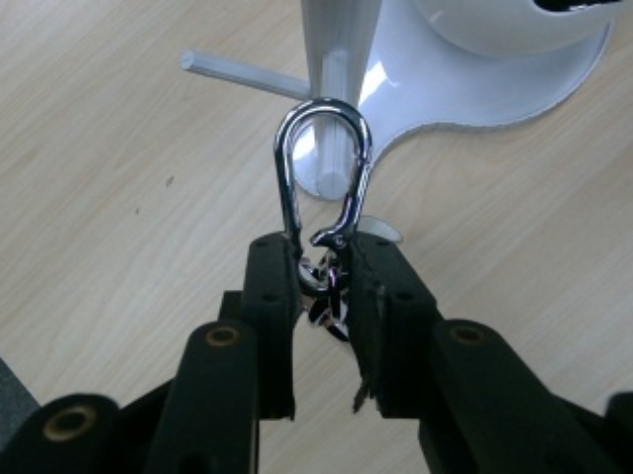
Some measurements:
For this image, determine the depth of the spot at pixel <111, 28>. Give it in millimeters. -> 316 millimeters.
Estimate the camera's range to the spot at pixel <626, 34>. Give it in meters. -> 0.310 meters.
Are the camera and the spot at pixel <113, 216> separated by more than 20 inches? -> Nope.
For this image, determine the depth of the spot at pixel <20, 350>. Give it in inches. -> 12.1 inches.
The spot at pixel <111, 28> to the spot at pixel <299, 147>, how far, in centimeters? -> 17.5 centimeters.
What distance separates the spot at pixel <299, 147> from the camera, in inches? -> 11.8 inches.
